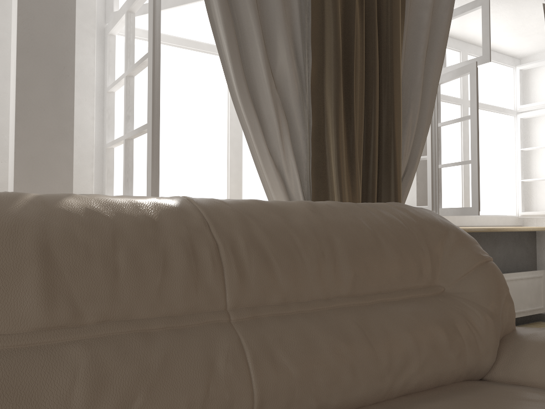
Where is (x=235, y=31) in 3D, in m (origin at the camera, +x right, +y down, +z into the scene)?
(-0.14, -0.67, 1.91)

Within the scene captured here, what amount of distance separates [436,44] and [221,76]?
1.18m

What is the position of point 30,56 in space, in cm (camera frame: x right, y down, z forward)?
(-88, -54, 179)

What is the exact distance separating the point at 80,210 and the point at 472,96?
8.67 feet

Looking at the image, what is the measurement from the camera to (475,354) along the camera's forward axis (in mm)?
1178

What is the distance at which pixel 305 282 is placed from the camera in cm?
104

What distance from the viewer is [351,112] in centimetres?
202

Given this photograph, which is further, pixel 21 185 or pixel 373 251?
pixel 21 185

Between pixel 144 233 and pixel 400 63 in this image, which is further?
pixel 400 63

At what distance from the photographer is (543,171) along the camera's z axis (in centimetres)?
422

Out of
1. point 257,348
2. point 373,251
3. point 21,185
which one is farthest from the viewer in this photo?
point 21,185

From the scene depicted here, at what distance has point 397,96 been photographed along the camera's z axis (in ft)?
7.11

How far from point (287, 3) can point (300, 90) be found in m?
0.35

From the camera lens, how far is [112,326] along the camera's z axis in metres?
0.80

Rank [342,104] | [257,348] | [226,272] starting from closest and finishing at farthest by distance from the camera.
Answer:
[257,348], [226,272], [342,104]

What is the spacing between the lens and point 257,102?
1938mm

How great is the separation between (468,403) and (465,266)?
410 mm

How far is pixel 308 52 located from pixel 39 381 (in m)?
1.71

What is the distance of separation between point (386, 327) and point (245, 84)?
1131mm

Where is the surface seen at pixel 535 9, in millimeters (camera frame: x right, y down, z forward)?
(1808, -1340, 3387)

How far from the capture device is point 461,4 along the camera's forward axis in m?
3.31

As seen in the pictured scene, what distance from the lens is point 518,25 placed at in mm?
3664

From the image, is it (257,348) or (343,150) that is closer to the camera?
(257,348)
